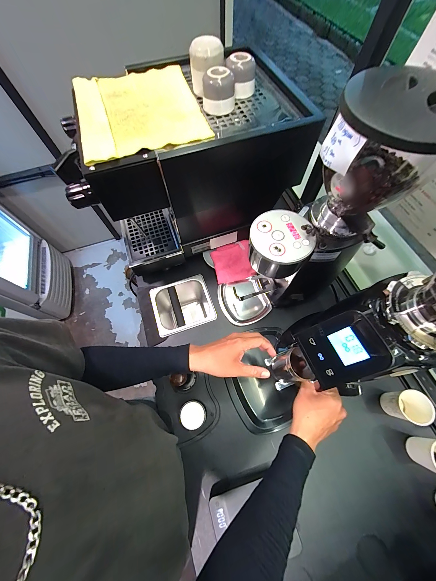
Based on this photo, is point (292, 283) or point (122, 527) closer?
point (122, 527)

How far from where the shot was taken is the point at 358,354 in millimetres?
298

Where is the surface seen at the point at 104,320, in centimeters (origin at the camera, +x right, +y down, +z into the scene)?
(-86.0, 23.0, 160.8)

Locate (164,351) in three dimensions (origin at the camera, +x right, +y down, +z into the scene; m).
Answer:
(-0.105, 0.120, 0.413)

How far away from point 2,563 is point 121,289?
169.5 centimetres

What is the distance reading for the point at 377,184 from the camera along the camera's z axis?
28.9 centimetres

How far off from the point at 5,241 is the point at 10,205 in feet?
0.783

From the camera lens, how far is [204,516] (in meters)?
0.460

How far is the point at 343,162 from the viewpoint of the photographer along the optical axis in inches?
10.29

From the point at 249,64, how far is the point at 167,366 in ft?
2.027

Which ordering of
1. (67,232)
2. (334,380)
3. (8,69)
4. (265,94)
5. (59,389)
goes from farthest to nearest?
(67,232) > (8,69) > (265,94) > (334,380) > (59,389)

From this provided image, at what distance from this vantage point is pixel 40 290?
1356 millimetres

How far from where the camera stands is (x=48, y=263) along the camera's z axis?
148.5 cm

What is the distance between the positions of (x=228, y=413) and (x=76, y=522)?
40.4 cm

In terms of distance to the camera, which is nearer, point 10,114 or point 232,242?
point 232,242

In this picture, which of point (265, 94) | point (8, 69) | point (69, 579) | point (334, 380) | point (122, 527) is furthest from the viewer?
point (8, 69)

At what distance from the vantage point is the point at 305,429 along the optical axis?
1.184 feet

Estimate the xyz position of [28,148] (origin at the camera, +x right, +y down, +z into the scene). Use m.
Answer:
(-0.967, -0.727, 1.082)

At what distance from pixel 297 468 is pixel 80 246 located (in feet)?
6.760

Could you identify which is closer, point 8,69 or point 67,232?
point 8,69

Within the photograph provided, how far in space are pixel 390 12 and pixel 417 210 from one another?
1.067 ft

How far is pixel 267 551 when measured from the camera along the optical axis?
266 millimetres

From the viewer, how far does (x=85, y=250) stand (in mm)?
1830
